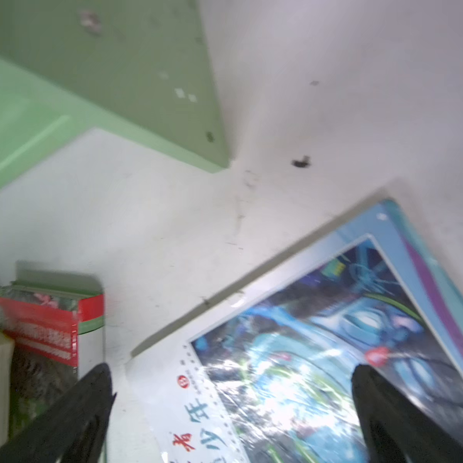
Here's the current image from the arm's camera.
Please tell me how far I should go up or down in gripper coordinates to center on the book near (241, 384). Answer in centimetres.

Shift 10.7 centimetres down.

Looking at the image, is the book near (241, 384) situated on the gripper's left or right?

It's right for the book near (241, 384).

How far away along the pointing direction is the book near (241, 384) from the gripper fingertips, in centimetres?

The book near (241, 384): 7.1 centimetres.

